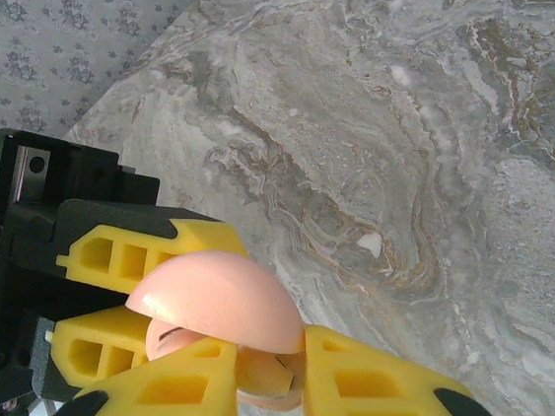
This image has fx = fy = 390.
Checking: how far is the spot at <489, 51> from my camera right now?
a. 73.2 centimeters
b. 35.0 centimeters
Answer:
b. 35.0 centimeters
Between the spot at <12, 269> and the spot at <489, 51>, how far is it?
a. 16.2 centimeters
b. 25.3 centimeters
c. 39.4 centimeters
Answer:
c. 39.4 centimeters
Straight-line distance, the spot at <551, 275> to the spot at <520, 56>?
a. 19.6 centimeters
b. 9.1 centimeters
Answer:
a. 19.6 centimeters
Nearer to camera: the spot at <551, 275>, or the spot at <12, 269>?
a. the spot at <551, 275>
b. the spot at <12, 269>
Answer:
b. the spot at <12, 269>
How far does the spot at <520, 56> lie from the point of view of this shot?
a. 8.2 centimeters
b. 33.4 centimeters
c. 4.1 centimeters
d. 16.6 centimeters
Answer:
b. 33.4 centimeters
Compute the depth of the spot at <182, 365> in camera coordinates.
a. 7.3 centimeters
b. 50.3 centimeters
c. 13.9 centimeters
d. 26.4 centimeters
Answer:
a. 7.3 centimeters
